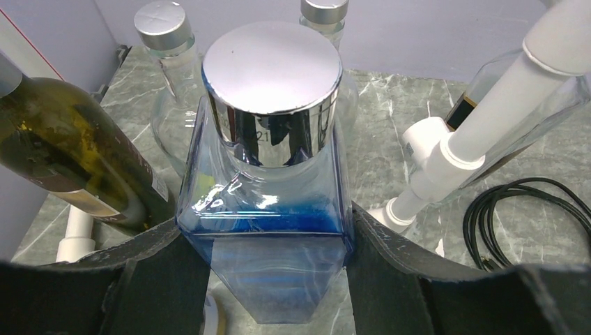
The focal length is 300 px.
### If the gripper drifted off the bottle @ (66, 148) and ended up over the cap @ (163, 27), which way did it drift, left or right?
right

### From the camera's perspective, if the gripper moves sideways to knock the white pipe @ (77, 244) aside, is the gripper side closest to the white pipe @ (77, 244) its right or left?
left

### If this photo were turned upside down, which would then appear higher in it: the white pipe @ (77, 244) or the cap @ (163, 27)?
the white pipe

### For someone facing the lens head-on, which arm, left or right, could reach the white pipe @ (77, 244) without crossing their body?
right

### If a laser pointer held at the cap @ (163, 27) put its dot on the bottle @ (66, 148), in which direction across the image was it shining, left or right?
left

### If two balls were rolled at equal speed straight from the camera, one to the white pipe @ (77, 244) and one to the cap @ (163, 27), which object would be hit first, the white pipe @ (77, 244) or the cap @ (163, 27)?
the cap

